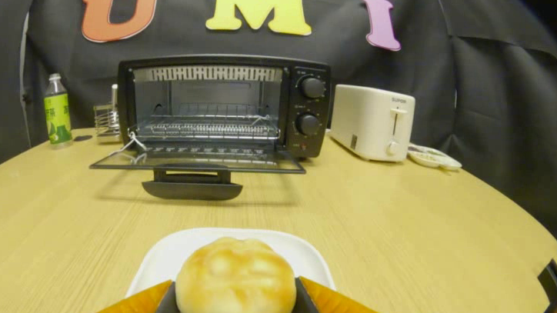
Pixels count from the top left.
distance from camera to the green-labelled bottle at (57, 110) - 0.39 meters
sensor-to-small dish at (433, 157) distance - 0.57 meters
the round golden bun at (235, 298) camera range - 0.10 meters
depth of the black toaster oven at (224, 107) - 0.58 meters
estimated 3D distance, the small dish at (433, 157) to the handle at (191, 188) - 0.59 meters
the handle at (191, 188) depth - 0.26 meters
